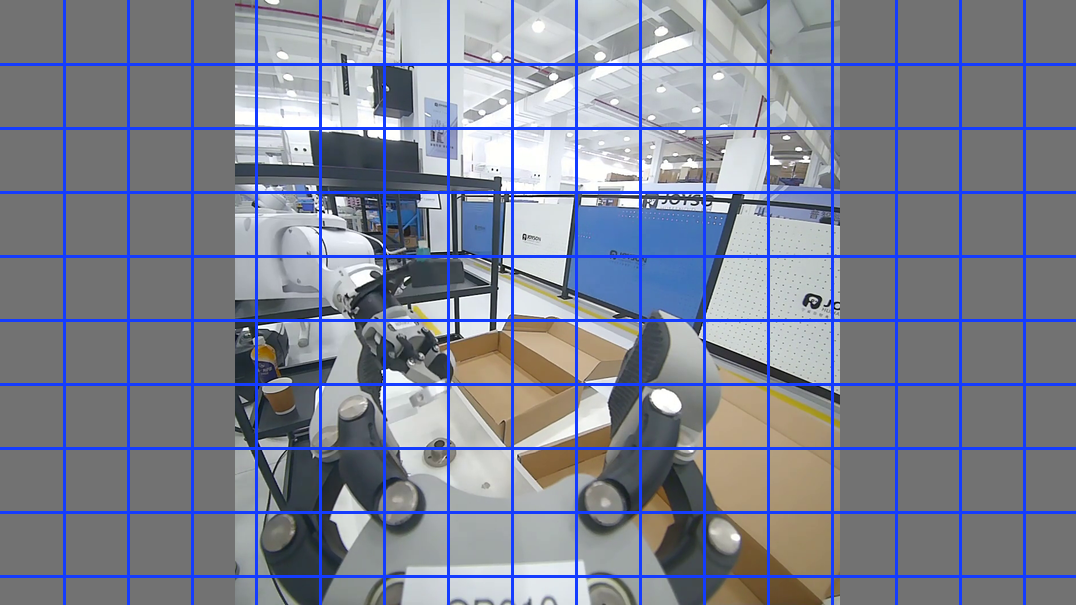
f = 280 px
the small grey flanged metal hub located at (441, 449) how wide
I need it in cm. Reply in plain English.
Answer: Around 5.3 cm, I'd say.
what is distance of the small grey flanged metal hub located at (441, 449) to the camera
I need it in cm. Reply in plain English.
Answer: Roughly 44.0 cm from the viewpoint.
